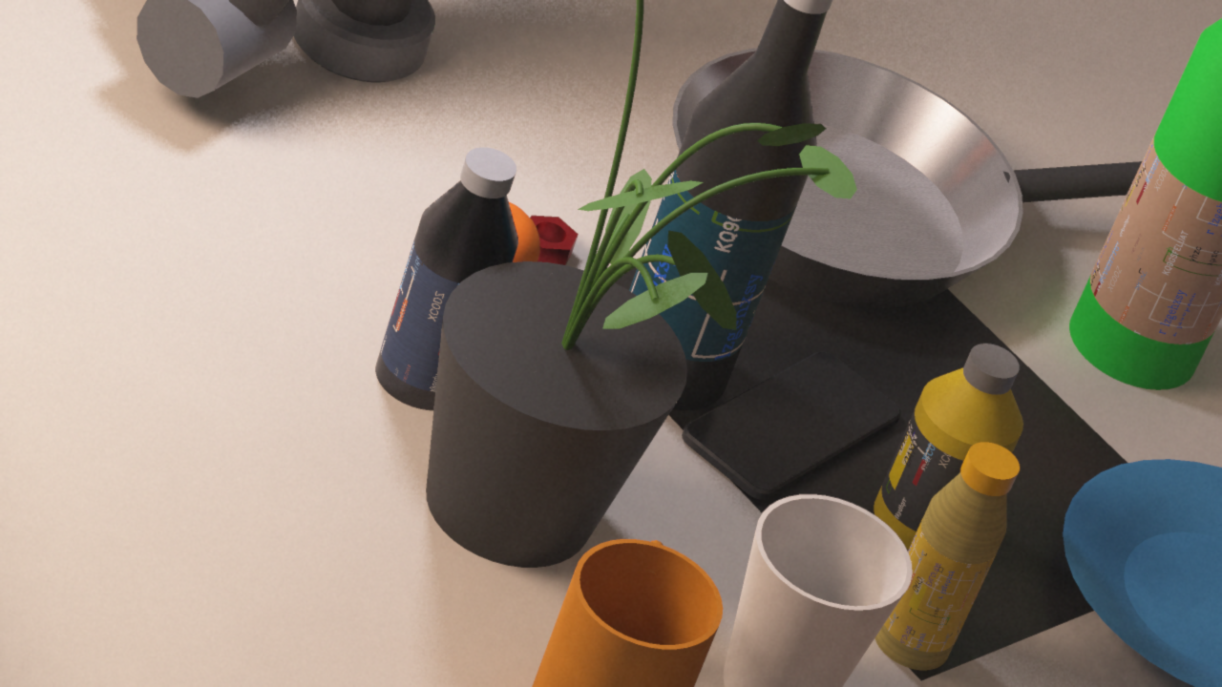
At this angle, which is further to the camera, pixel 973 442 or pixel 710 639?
pixel 973 442

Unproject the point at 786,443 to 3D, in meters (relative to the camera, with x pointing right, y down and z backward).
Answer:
(0.106, 0.060, -2.240)

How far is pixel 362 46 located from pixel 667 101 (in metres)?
0.225

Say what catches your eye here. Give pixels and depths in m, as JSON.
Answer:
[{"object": "bottle", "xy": [951, 559], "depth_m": 2.076}]

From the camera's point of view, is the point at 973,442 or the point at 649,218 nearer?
the point at 973,442

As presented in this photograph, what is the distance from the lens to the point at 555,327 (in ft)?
6.794

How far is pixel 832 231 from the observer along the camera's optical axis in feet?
7.960

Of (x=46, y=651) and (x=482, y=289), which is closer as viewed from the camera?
(x=46, y=651)

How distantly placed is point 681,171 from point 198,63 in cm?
32.9

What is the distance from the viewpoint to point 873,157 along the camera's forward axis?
2503 mm

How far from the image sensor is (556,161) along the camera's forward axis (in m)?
2.409

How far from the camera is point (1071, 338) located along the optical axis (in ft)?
7.924

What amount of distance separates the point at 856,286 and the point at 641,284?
0.187 metres

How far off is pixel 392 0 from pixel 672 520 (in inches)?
17.13

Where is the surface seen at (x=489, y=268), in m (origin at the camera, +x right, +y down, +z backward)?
(-0.069, -0.042, -2.095)

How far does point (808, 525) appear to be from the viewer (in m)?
2.060

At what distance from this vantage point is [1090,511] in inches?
88.72

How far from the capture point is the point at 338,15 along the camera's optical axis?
94.68 inches
